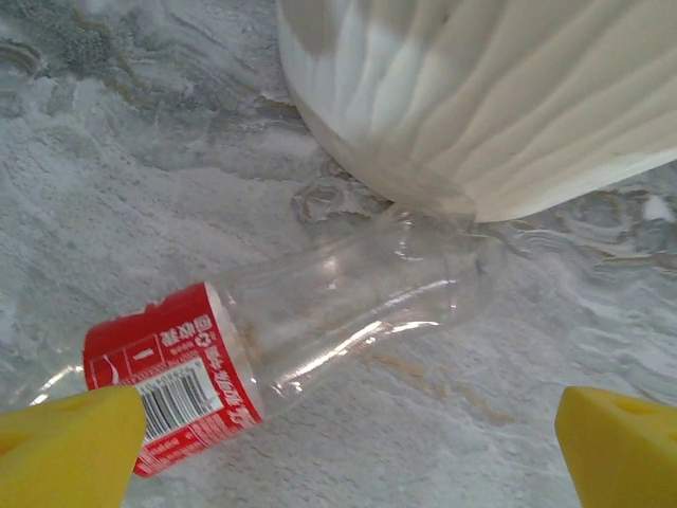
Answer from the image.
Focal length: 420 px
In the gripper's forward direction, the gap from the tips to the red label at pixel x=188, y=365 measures 39 mm.
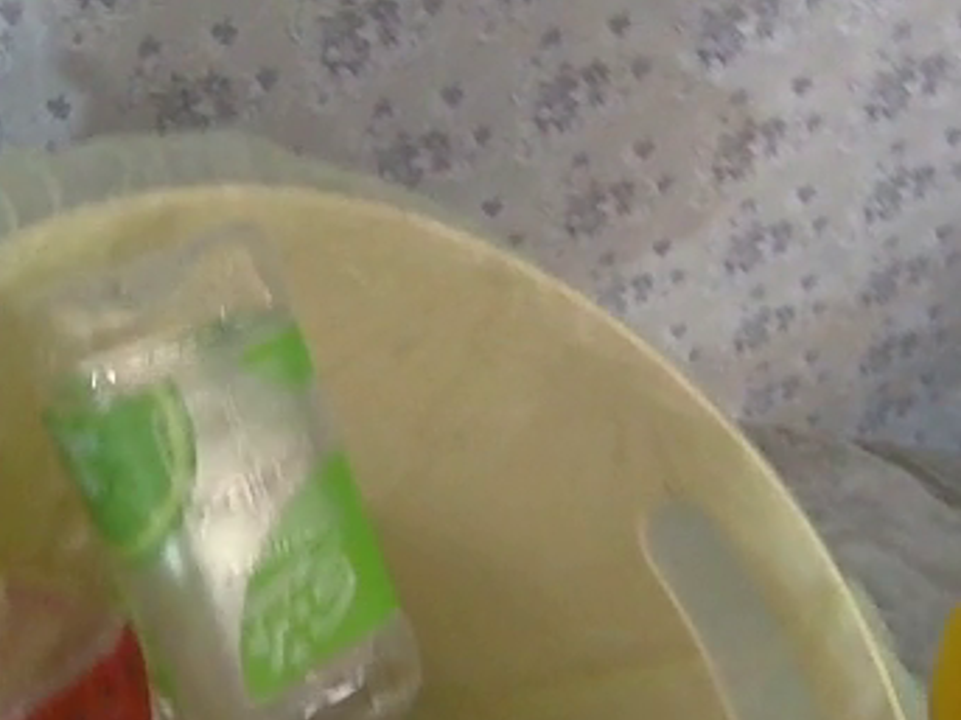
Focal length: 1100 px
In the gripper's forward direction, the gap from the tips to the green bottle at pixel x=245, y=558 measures 113 mm.
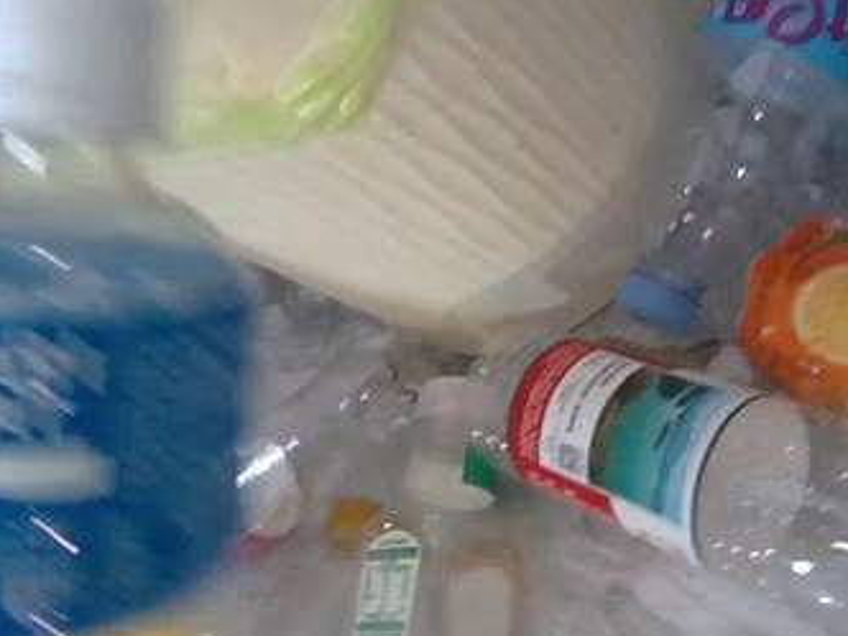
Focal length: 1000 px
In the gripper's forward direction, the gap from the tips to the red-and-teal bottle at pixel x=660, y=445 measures 194 mm.
